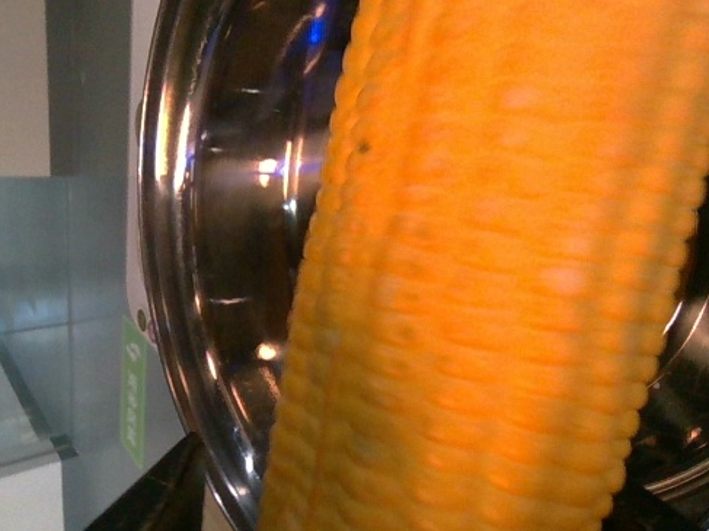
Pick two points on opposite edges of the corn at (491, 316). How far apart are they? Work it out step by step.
Actual size ≈ 4.9 cm
Edges: (299, 278), (660, 351)
Apparent size = sqrt((660 - 299)^2 + (351 - 278)^2) = 368 px
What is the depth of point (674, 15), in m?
0.064
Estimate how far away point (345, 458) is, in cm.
7.6
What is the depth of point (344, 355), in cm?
7.6
